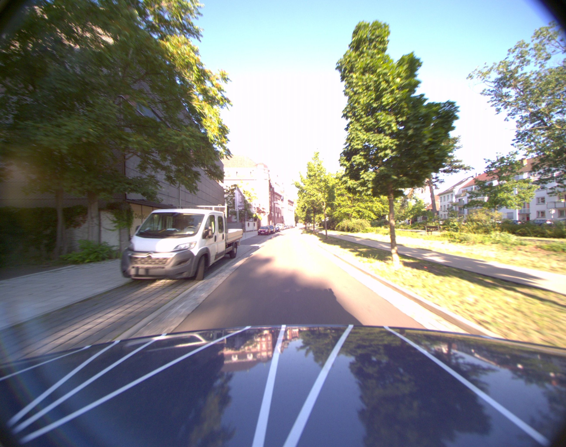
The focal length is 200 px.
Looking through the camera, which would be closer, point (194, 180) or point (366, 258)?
point (366, 258)

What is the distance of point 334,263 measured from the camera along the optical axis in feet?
28.7

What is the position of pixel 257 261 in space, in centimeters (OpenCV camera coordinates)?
(-123, 167, 932)

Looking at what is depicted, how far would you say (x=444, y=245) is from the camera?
11.3 metres

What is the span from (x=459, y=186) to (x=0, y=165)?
3577 inches

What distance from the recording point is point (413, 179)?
275 inches

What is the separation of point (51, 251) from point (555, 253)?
1988 cm

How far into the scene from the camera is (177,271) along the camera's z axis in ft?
16.3

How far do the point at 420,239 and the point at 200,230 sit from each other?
14.7 metres

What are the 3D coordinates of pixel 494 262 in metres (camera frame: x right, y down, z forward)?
(8.05, 1.40, 7.59)

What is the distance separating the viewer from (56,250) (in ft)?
27.6

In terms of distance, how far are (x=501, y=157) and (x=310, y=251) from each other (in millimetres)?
48755

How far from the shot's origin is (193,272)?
5227 millimetres

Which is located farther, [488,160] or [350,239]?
[488,160]

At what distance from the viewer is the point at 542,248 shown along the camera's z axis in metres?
9.05

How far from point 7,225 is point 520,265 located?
19653 millimetres

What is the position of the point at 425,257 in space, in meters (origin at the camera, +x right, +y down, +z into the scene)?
(6.45, 1.42, 9.04)

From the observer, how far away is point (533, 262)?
7186mm

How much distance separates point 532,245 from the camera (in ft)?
33.3

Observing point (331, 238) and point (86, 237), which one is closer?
point (86, 237)

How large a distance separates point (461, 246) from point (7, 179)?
19.7 metres

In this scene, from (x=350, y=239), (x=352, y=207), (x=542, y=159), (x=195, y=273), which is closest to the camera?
(x=195, y=273)

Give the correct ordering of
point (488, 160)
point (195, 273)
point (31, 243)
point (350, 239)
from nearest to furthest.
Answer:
point (195, 273), point (31, 243), point (350, 239), point (488, 160)
